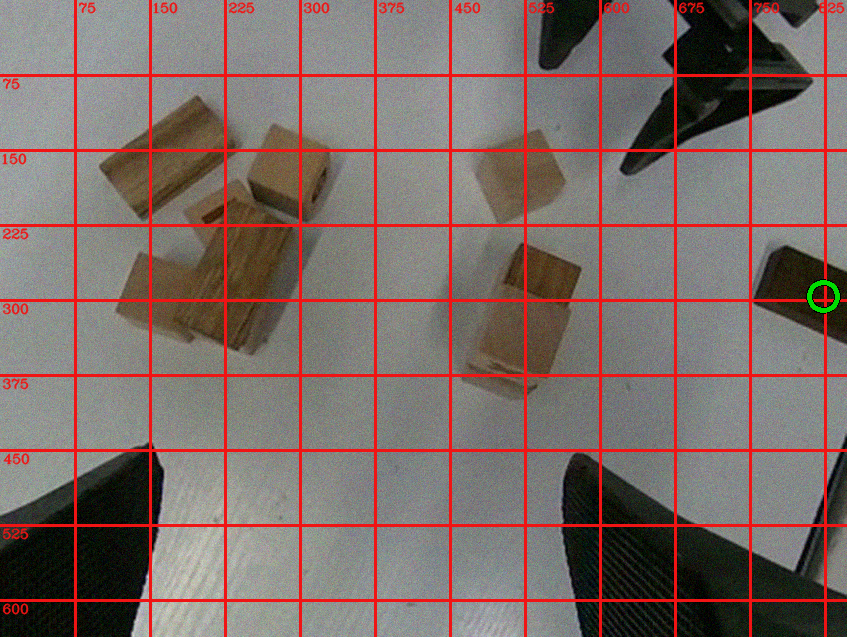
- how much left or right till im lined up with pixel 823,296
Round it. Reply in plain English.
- For pixel 823,296: 22 centimetres to the right.
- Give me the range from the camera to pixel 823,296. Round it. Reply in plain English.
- Somewhere near 39 centimetres.
